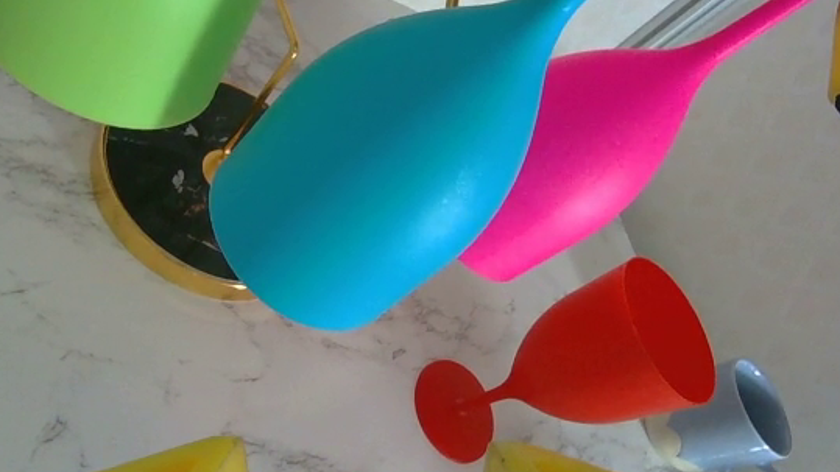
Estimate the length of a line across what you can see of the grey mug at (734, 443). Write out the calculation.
Physical span ≈ 9.9 cm
Edge pixels: (697, 471), (782, 408)
Apparent span = √((782 - 697)² + (471 - 408)²) = 106 px
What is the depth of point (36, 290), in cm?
30.3
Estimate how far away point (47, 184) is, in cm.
33.0
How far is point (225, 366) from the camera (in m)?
0.346
